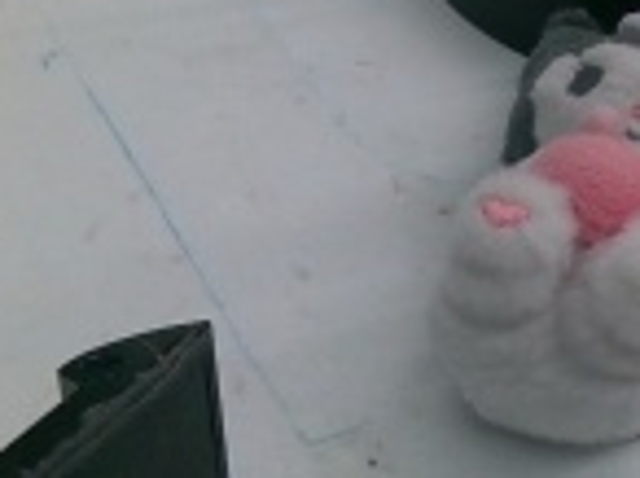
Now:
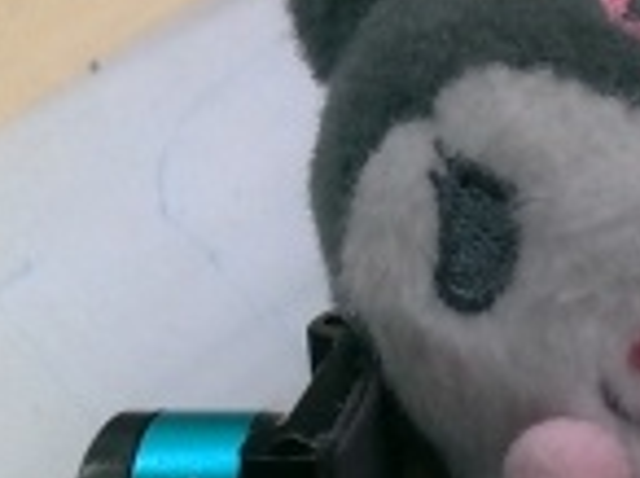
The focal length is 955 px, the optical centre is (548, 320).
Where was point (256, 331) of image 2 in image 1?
[229, 9]
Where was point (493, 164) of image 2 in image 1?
moved
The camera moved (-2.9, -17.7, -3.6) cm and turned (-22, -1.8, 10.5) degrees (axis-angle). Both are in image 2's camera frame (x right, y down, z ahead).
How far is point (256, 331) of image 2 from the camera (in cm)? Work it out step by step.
In image 1: (229, 9)
Lens distortion: small
Without the rotation = (229, 9) rotated by (22, 1.8, -10.5) degrees = (96, -388)
Parallax in y = -388 - 331 = -719 px
Pixels from centre = -388 - 320 = -708 px
Depth = (focal length * move down - pixels from centre * move ahead) / parallax = (955 * (-17.7) - (-708) * (-3.6)) / (-719) = (-16903.5 - 2548.8) / (-719) = -19452.3 / (-719) = 27.1 cm
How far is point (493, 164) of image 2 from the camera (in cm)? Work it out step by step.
In image 1: it moved, so can't triangulate
Depth: about 6.2 cm
